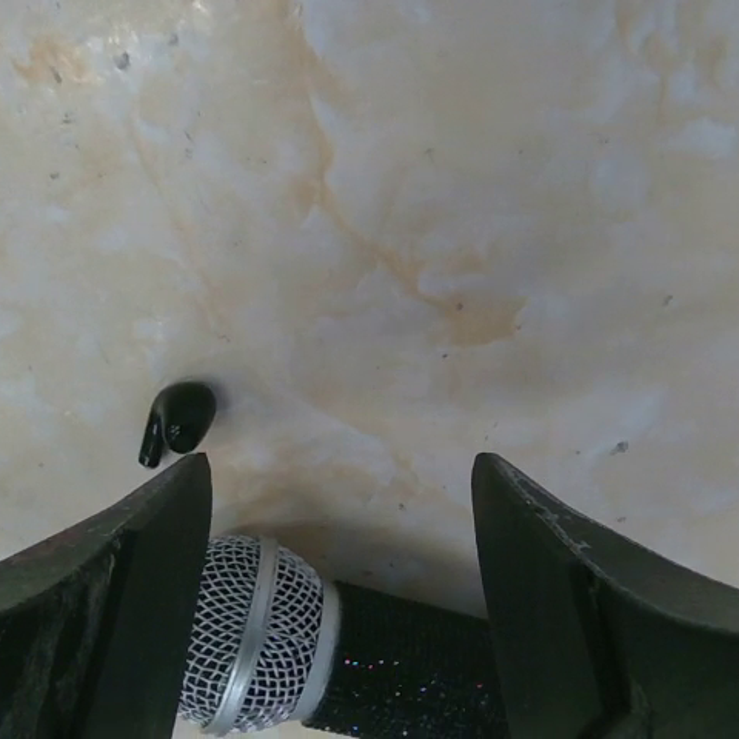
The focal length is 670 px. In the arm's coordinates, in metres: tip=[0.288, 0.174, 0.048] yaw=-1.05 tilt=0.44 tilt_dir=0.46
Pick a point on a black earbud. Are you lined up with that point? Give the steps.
Black earbud: at (183, 407)
Going straight down, the gripper lands at: (340, 399)
Error right in the image: about -0.041 m
Error up in the image: about 0.001 m
Image right, in the arm's axes = (cos(yaw), sin(yaw)) = (cos(-1.05), sin(-1.05)) = (0.498, -0.867)
Image up, in the arm's axes = (-sin(yaw), cos(yaw)) = (0.867, 0.498)
Move = error right * image right + error up * image up = -0.041 * (0.498, -0.867) + 0.001 * (0.867, 0.498) = (-0.020, 0.036) m
Goal = tip + move = (0.288, 0.174) + (-0.020, 0.036) = (0.268, 0.210) m
Length of the move = sqrt((-0.020)^2 + 0.036^2) = 0.041 m
Lined up (within 0.02 m)? 0.041 >= 0.02, so no
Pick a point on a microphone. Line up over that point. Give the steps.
Microphone: at (342, 658)
Going straight down, the gripper lands at: (340, 399)
Error right in the image: about 0.000 m
Error up in the image: about -0.056 m
Image right, in the arm's axes = (cos(yaw), sin(yaw)) = (cos(-1.05), sin(-1.05)) = (0.498, -0.867)
Image up, in the arm's axes = (-sin(yaw), cos(yaw)) = (0.867, 0.498)
Move = error right * image right + error up * image up = 0.000 * (0.498, -0.867) + (-0.056) * (0.867, 0.498) = (-0.049, -0.028) m
Goal = tip + move = (0.288, 0.174) + (-0.049, -0.028) = (0.239, 0.146) m
Length of the move = sqrt((-0.049)^2 + (-0.028)^2) = 0.056 m
Lined up before moving (within 0.02 m)? 0.056 >= 0.02, so no
